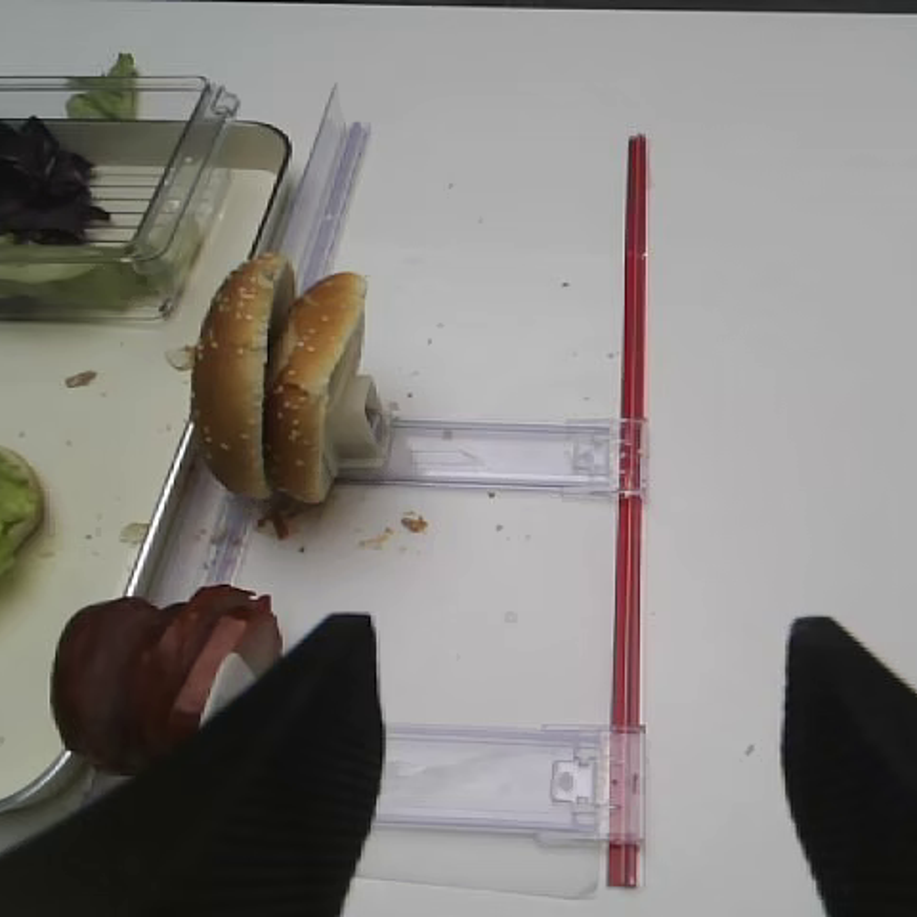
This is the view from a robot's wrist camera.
<question>Fingertips to the tray at column 102, row 440: how far?</question>
<answer>14.3 inches</answer>
